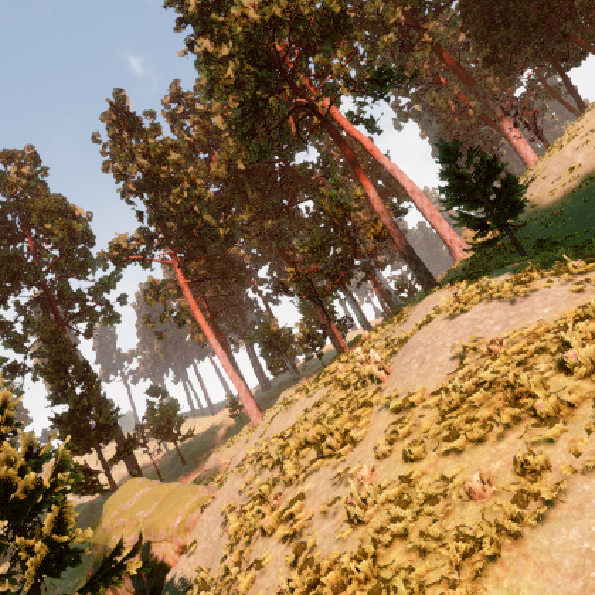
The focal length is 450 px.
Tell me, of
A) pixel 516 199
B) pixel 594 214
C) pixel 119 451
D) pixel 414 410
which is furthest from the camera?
pixel 119 451

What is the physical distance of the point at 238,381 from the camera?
32.0 m

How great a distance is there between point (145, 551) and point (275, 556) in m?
10.0

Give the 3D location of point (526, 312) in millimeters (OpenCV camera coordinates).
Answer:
(4594, 293, 9801)

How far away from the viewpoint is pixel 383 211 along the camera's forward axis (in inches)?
865

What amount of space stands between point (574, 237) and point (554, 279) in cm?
1173

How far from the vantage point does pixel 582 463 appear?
221 inches

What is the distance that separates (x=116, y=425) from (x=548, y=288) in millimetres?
29587

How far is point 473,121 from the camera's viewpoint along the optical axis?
205ft

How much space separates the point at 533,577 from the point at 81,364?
32421 millimetres

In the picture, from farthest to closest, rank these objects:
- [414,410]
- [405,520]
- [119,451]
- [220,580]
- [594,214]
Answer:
[119,451]
[594,214]
[220,580]
[414,410]
[405,520]

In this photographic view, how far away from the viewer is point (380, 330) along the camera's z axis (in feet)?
62.6

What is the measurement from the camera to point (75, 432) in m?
28.0

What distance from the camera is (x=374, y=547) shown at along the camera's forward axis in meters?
6.48

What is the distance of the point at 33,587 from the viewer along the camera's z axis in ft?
33.6

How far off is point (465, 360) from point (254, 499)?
6787mm

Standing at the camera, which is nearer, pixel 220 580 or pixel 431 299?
pixel 220 580

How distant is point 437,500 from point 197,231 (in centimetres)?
3332

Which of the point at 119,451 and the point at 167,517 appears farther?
the point at 119,451

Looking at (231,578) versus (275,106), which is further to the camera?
(275,106)

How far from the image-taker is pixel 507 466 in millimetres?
6355

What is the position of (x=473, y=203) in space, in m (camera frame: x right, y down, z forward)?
(7.17, -3.93, 19.60)

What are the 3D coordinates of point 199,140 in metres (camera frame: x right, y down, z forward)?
(-11.34, -17.71, 50.02)
